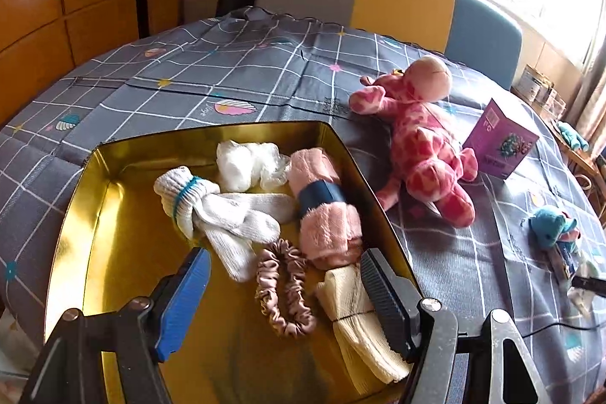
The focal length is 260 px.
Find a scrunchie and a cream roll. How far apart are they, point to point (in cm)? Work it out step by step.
Scrunchie: pixel (285, 292), depth ≈ 19.3 cm
Cream roll: pixel (359, 326), depth ≈ 16.4 cm
Difference across the image ≈ 5.7 cm
Depth difference = 19.3 - 16.4 = 2.9 cm
Total distance = √(difference across the image² + depth difference²) = √(5.7² + 2.9²) = 6.4 cm
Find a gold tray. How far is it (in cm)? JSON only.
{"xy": [75, 208], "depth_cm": 19.0}
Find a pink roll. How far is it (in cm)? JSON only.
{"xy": [325, 208], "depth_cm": 21.7}
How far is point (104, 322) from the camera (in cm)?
6.3
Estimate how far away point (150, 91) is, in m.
0.419
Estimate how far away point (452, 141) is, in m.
0.259
